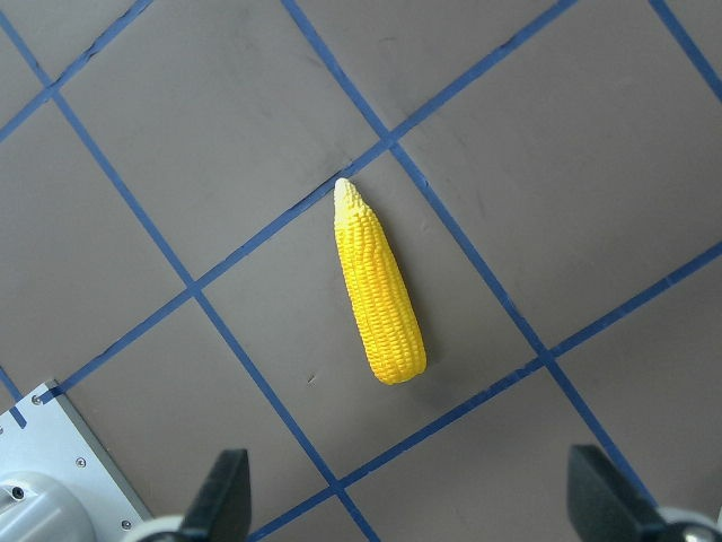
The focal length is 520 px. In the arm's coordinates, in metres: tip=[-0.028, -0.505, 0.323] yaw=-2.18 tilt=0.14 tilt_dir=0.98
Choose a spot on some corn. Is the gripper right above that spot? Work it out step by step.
Corn: at (387, 322)
Where the gripper would land: (428, 296)
Error right in the picture ~ -0.033 m
Error up in the picture ~ -0.016 m
Picture right, in the arm's axes = (cos(yaw), sin(yaw)) = (cos(-2.18), sin(-2.18)) = (-0.572, -0.820)
Picture up, in the arm's axes = (-sin(yaw), cos(yaw)) = (0.820, -0.572)
Move = error right * picture right + error up * picture up = -0.033 * (-0.572, -0.820) + (-0.016) * (0.820, -0.572) = (0.006, 0.036) m
Target = tip + move = (-0.028, -0.505) + (0.006, 0.036) = (-0.022, -0.469) m
Length of the move = sqrt(0.006**2 + 0.036**2) = 0.036 m
Lined up (within 0.02 m)? 0.036 >= 0.02, so no
